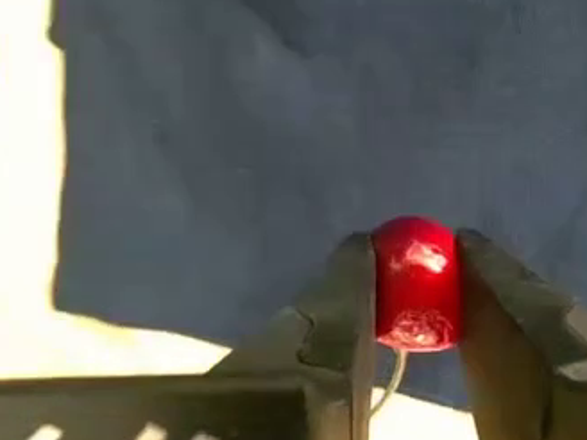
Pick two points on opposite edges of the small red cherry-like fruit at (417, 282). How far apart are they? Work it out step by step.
Actual size ~ 2.2 cm
Edge pixels: (415, 216), (420, 350)
Size in pixels = sqrt((420 - 415)**2 + (350 - 216)**2) = 134 px
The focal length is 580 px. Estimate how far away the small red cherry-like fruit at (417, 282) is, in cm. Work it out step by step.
Distance = focal length * actual size / size in pixels = 580 * 2.2 / 134 = 9.5 cm
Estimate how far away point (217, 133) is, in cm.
13.5
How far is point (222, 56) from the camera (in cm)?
12.8
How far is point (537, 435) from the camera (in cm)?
6.2
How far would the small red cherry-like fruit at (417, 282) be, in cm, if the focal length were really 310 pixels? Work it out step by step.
Distance = focal length * actual size / size in pixels = 310 * 2.2 / 134 = 5.1 cm
